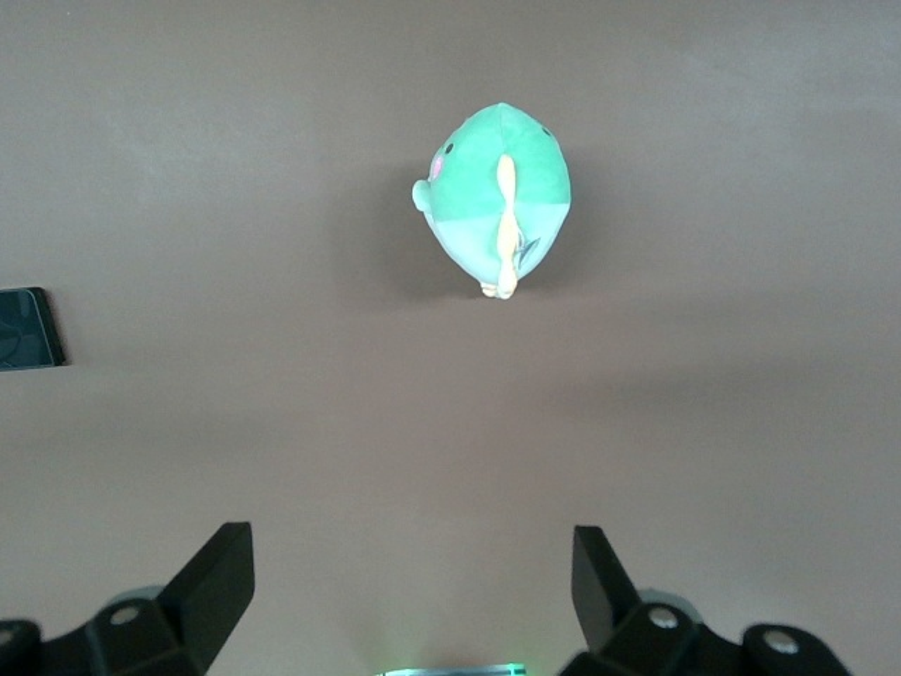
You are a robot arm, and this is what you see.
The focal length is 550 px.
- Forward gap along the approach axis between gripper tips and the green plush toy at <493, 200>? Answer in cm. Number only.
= 21.9
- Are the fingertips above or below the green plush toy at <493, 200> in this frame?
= below
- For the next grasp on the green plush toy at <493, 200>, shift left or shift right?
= right
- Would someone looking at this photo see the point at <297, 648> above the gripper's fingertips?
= no
